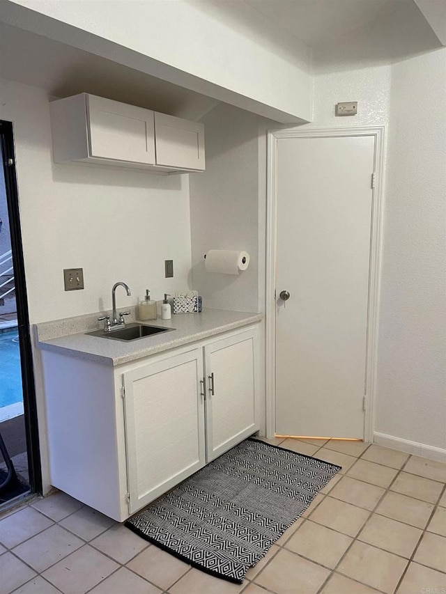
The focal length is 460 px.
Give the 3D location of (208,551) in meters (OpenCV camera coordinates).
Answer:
(-0.06, 1.11, 2.01)

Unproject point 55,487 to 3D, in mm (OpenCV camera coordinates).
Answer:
(-894, 1019, 2473)

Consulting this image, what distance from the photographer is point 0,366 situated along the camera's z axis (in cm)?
232

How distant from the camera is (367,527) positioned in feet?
7.10

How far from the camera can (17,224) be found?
2.22 metres

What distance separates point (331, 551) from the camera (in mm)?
2012

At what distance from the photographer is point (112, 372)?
79.4 inches

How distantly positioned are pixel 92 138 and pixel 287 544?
80.6 inches

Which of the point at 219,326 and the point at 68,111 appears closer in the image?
the point at 68,111

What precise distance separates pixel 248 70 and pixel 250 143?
0.71 metres

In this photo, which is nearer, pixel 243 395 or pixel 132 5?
pixel 132 5

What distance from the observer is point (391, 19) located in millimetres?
2564

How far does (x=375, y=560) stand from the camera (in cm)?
195

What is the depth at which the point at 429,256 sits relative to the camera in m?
2.64

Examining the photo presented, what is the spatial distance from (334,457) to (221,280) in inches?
52.1

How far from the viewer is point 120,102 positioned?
2.51m

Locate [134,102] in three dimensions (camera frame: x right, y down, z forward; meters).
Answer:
(-0.51, -1.11, 2.64)

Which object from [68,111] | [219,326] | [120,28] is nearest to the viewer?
[120,28]

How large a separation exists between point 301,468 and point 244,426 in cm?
43

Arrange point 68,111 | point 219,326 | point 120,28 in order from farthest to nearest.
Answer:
point 219,326, point 68,111, point 120,28

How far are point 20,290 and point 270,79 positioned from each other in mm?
1646

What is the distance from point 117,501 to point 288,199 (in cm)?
193

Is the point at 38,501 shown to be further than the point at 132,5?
Yes
